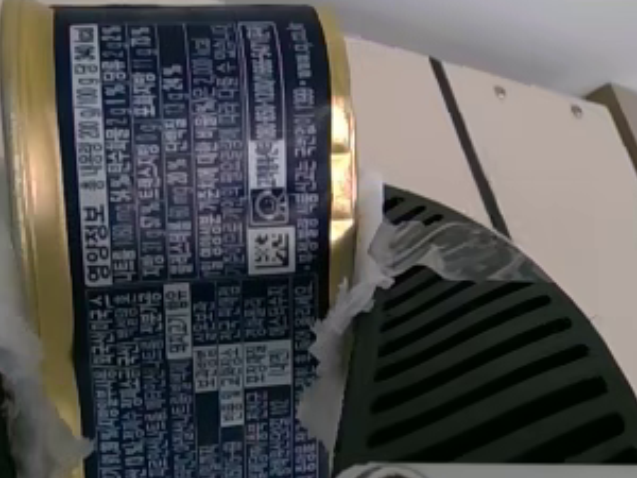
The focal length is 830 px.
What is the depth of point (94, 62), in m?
0.11
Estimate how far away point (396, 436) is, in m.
0.08
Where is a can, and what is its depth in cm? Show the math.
Pixel: (181, 134)
Opposite edges: (25, 295), (351, 265)
Span in pixels = √((351 − 25)² + (295 − 265)²) = 327 px
True span ≈ 4.4 cm
Depth = focal length × true span / span in pixels = 830 × 4.4 / 327 = 11.2 cm
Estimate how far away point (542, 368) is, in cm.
9.2
